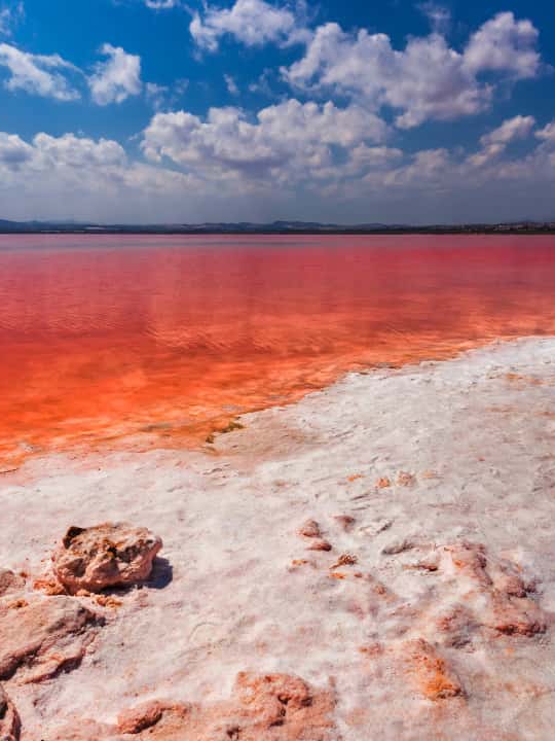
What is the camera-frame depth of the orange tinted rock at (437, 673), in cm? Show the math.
Edge pixels: (410, 640), (447, 699)
Real span across the line of sight: about 32.8 cm
Span in the image = sqrt((447 - 410)^2 + (699 - 640)^2) = 70 px
Focal length: about 600 px
Distance = focal length * real span / span in the image = 600 * 32.8 / 70 = 281.1 cm
